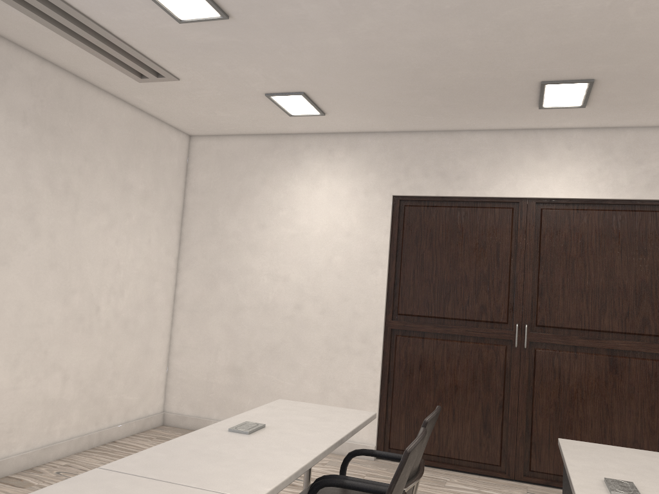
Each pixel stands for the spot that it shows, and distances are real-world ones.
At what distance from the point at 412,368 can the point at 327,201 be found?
1711mm

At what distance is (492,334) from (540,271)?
2.17ft

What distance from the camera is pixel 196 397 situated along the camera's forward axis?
5576mm

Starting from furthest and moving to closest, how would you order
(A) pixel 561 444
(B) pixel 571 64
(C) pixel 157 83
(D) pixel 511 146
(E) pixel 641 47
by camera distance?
(D) pixel 511 146
(C) pixel 157 83
(B) pixel 571 64
(E) pixel 641 47
(A) pixel 561 444

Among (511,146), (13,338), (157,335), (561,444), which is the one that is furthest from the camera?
(157,335)

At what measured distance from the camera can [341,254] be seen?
5264 mm

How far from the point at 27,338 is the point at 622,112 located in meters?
4.67

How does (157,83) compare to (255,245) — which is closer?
(157,83)

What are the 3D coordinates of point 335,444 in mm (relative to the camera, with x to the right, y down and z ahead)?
(26, 832, 2411)

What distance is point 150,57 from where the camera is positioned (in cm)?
392

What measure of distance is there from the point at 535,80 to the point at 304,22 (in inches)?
64.1

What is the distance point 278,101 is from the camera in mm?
4592

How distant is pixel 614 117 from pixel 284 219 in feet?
9.64

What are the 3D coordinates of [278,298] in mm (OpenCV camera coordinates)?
(-485, 489, 5413)

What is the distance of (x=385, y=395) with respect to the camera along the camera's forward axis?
16.5 ft

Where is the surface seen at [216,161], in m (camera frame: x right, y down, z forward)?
(-1.14, -0.87, 5.78)

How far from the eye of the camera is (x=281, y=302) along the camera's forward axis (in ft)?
17.7

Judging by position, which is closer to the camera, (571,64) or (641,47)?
(641,47)

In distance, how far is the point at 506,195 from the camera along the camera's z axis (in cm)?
485

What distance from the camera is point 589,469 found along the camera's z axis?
228 cm

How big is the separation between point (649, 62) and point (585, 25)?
67 centimetres

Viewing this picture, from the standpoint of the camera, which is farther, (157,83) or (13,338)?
(157,83)

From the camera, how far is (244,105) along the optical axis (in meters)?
4.80
